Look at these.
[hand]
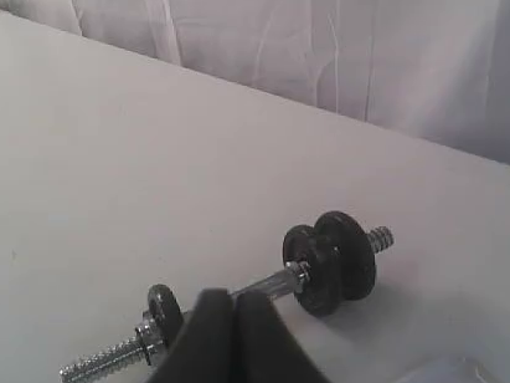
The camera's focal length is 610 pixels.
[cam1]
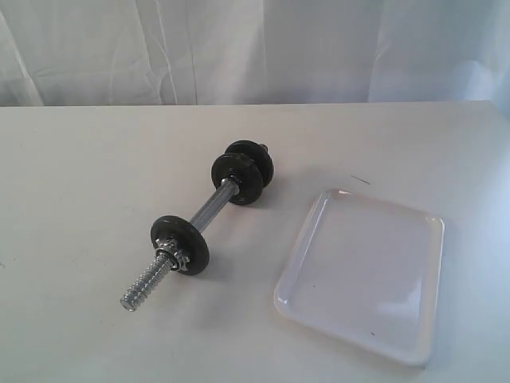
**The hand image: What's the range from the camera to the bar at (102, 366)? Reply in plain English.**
532mm or so.

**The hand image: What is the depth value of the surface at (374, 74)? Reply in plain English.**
Roughly 832mm from the viewpoint.

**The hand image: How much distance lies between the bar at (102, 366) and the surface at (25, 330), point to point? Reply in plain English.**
Approximately 148mm.

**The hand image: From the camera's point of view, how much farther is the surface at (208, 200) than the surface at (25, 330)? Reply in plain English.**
It's 133mm deeper.

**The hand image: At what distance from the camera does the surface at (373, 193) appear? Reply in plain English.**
It's about 762mm away.

